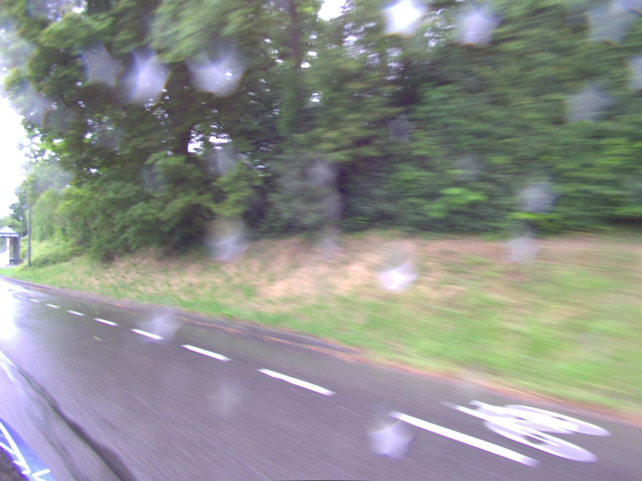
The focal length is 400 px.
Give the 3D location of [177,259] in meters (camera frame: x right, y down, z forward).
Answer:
(-5.01, 0.65, 14.12)

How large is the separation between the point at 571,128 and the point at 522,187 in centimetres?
114

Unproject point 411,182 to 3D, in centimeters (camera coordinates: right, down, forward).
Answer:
(185, -115, 815)

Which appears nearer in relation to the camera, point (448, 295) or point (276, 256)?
point (448, 295)

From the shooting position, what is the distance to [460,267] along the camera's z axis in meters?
6.96

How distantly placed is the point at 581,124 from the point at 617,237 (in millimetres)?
1773

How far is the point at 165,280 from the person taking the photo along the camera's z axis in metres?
12.4

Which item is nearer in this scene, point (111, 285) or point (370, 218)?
point (370, 218)

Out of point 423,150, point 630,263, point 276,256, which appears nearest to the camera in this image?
point 630,263

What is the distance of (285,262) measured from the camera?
1007cm

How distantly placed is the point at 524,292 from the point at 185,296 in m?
8.03

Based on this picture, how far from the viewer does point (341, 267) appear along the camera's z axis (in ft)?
28.0

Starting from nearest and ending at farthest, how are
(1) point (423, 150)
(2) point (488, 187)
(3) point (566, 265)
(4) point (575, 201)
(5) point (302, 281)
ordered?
(3) point (566, 265)
(4) point (575, 201)
(2) point (488, 187)
(1) point (423, 150)
(5) point (302, 281)

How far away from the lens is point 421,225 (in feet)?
27.3

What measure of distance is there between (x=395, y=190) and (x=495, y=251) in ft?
8.14

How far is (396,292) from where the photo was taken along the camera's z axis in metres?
6.93

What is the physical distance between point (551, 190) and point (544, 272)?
1.43 meters

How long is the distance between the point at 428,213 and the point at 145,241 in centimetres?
1064

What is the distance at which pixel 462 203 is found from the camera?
7.66m

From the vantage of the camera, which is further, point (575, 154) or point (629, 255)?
point (575, 154)

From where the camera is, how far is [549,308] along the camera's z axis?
540 centimetres

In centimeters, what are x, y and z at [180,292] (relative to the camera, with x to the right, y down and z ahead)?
(-385, 138, 1104)

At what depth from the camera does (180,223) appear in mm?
12622
